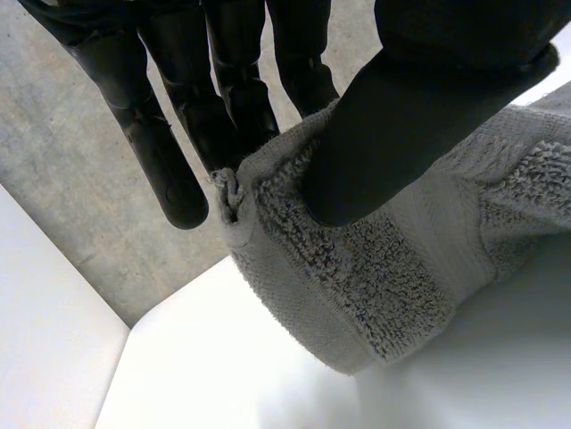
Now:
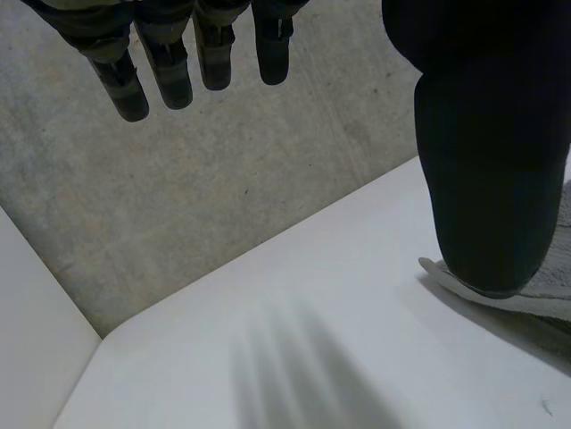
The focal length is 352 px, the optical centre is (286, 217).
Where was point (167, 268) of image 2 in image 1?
[188, 251]
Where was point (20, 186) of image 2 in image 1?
[32, 179]
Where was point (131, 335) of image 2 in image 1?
[162, 320]
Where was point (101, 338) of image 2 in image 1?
[129, 328]
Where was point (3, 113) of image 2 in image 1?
[8, 105]
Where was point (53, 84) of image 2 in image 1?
[56, 70]
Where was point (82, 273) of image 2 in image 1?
[103, 263]
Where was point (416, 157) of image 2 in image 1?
hidden
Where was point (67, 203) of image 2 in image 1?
[82, 193]
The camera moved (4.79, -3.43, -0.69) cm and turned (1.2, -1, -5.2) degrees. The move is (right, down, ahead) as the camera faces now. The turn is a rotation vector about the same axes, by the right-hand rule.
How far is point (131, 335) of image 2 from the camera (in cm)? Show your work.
In image 1: (162, 320)
Lens distortion: small
Without the rotation = (162, 320) rotated by (-1.2, 1, 5.2) degrees = (159, 316)
Shift in x = 159 − 131 = 28 px
Pixels from centre = 159 − 286 = -127 px
Depth = (focal length × move right − pixels from centre × move ahead) / shift = (352 × 4.79 − (-127) × (-0.69)) / 28 = (1686.08 − 87.63) / 28 = 1598.45 / 28 = 57.1 cm
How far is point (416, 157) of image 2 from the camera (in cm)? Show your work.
In image 1: hidden, so can't triangulate
Estimated depth ≈ 69.8 cm
